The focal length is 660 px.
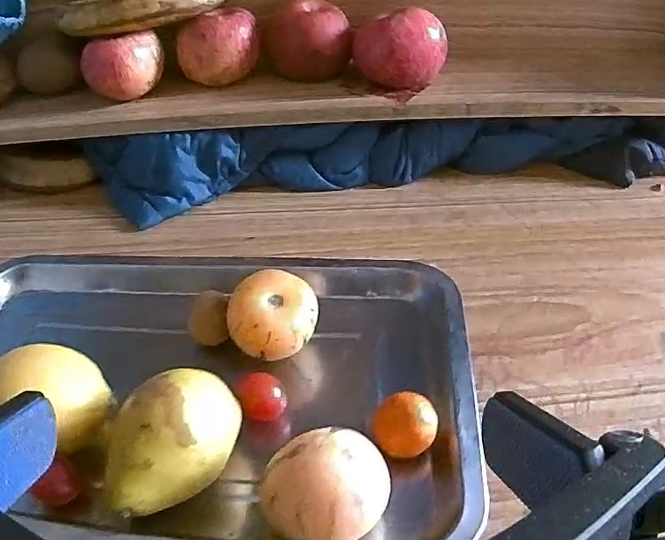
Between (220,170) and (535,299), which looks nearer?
(535,299)

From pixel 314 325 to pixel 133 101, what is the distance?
25.4 centimetres

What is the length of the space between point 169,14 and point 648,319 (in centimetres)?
38.8

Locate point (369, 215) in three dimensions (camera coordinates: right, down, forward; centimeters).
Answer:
(2.6, -3.8, 46.6)

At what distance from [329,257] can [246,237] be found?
6.2 cm

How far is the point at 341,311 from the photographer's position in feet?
1.26

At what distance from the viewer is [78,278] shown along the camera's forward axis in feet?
1.33

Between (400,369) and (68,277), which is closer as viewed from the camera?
(400,369)

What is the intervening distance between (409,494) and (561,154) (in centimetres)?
32.8

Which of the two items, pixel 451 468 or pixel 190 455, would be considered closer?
pixel 190 455

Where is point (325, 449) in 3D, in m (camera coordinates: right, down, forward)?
(-0.002, 0.070, 0.253)

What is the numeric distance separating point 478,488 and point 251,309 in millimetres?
144

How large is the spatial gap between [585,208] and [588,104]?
7.7 cm

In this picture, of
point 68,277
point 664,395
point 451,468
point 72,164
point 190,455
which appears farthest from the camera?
point 72,164

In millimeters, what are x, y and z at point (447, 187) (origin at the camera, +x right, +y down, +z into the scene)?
(86, -61, 490)

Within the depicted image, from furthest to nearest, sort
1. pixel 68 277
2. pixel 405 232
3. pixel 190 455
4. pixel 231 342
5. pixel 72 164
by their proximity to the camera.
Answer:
pixel 72 164
pixel 405 232
pixel 68 277
pixel 231 342
pixel 190 455

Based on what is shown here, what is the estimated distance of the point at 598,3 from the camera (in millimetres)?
507

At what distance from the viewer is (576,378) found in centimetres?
33.5

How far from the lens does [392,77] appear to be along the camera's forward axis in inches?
18.18

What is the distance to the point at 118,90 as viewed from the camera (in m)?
0.47

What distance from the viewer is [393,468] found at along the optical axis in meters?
0.29

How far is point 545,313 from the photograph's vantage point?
378 millimetres

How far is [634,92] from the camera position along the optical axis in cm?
46.8
